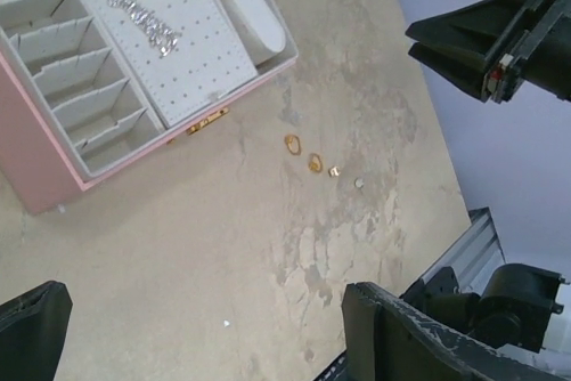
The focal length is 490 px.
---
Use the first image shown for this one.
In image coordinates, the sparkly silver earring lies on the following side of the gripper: left.
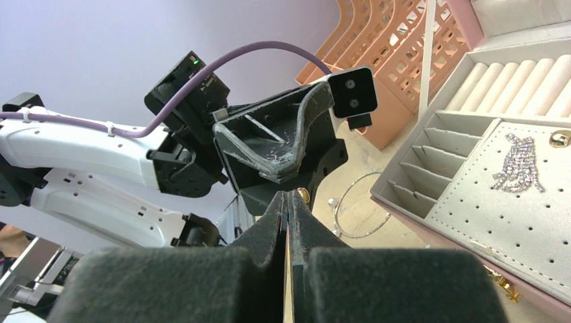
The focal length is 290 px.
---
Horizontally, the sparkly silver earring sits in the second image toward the right.
